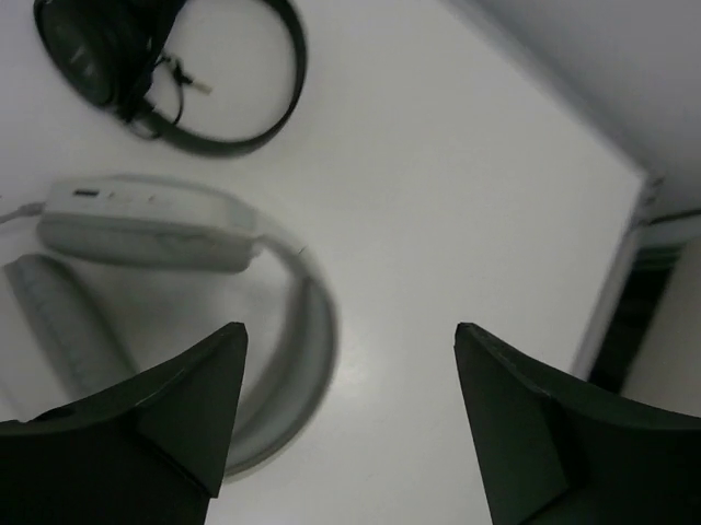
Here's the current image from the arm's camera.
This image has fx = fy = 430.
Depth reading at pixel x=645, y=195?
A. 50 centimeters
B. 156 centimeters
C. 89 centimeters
A
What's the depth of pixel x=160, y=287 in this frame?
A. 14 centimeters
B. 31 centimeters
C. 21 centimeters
B
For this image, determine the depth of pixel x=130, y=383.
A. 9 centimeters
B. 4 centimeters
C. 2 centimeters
A
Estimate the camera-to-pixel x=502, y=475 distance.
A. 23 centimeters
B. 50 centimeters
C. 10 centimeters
C
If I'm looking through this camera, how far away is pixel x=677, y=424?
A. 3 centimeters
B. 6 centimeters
B
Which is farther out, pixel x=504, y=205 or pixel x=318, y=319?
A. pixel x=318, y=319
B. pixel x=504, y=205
B
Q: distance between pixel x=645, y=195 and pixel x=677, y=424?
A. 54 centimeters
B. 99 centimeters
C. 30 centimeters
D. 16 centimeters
A
